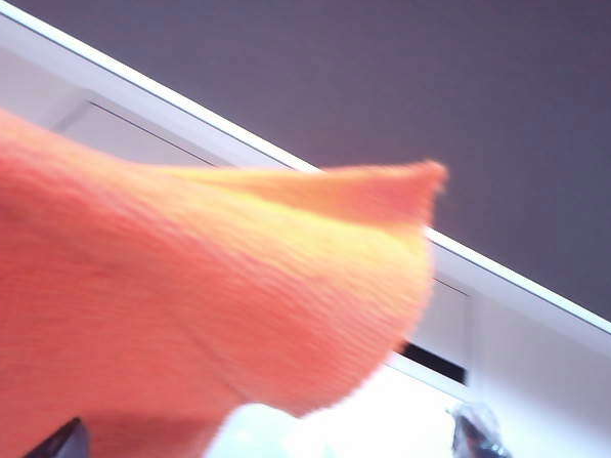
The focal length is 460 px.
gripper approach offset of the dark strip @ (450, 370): 21.1 cm.
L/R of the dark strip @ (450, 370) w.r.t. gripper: Right.
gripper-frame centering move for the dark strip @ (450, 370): Right: 11.4 cm / down: 20.5 cm.
